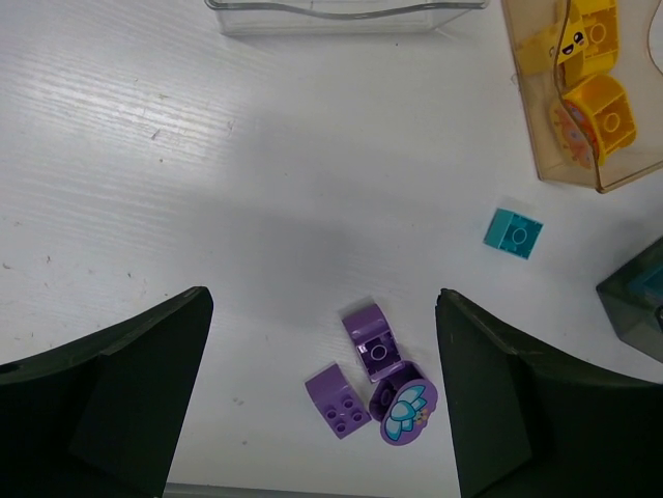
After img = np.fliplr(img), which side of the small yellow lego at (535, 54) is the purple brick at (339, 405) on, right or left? right
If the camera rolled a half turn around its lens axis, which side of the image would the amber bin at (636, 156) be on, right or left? left
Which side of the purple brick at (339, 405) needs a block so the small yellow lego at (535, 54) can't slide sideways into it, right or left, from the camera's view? right
